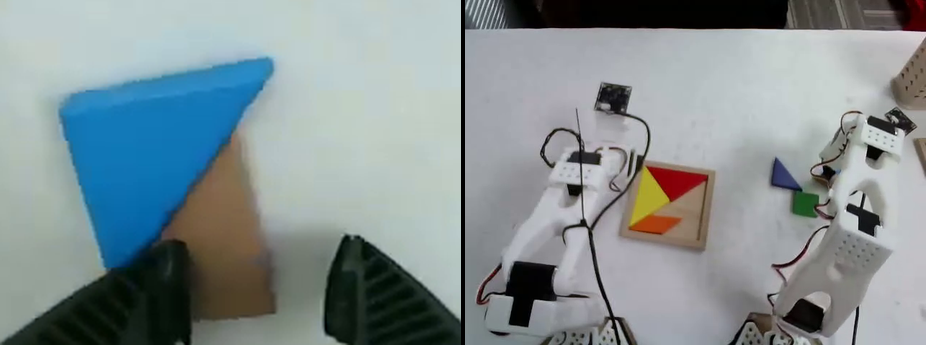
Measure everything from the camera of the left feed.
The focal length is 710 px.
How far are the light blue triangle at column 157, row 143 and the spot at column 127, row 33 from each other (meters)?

0.017 meters

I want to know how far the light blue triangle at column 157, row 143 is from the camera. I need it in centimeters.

11.1 centimeters

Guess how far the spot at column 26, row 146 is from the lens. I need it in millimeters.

118 millimeters

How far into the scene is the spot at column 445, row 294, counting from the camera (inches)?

4.8 inches

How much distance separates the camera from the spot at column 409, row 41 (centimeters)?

10.4 centimeters

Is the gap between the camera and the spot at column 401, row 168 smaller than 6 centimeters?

nope

